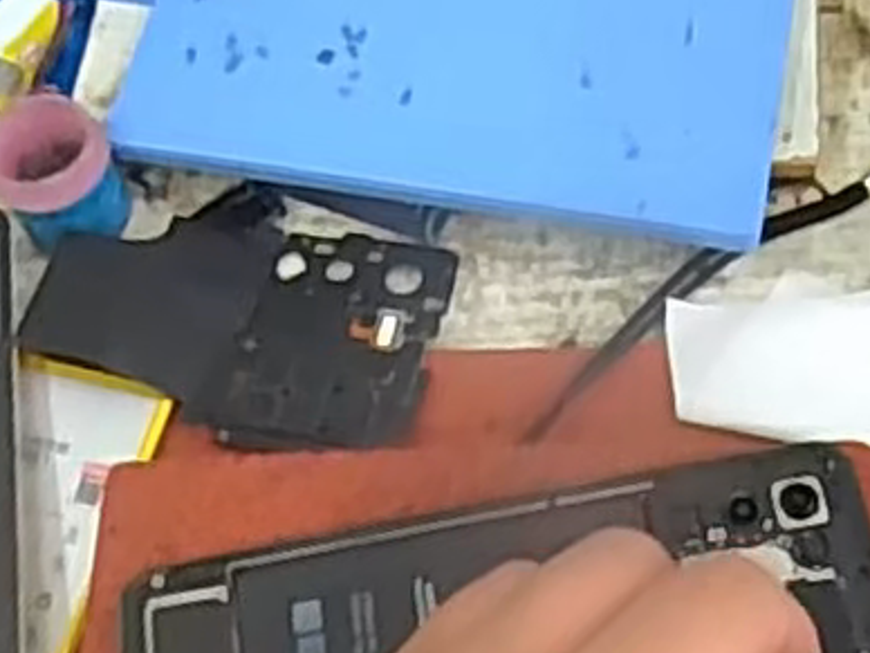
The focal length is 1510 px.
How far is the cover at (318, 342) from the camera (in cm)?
38.3
